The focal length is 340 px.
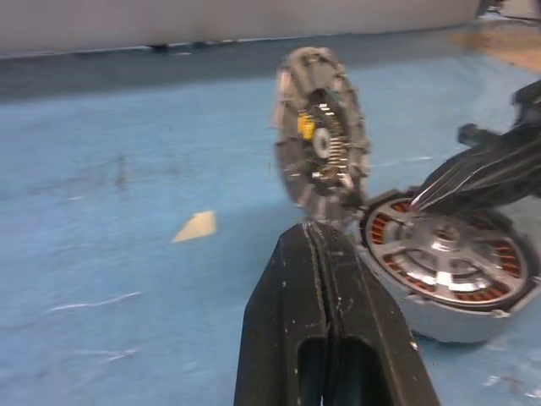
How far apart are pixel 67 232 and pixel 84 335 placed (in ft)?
0.280

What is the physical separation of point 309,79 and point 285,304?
126 mm

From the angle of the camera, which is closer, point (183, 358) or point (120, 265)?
point (183, 358)

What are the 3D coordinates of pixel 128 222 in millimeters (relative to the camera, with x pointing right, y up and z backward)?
(-97, -11, -228)

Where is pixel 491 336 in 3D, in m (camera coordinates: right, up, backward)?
(0.107, -0.062, -0.157)

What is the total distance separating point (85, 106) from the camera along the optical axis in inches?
14.99

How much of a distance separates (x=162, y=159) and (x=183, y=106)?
114 millimetres

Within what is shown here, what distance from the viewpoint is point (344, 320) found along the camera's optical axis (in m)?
0.063

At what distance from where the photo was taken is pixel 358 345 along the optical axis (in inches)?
2.38

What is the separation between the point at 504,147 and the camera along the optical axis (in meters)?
0.163

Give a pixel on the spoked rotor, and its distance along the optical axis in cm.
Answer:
(449, 258), 17.2 cm

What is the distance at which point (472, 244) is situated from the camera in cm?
17.9

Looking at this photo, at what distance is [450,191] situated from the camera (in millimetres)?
157

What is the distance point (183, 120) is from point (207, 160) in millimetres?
88

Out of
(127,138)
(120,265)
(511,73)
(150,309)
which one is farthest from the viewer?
(511,73)

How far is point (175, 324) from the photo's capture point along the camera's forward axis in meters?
0.169

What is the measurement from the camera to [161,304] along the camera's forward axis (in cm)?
17.8

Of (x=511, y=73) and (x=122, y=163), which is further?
(x=511, y=73)
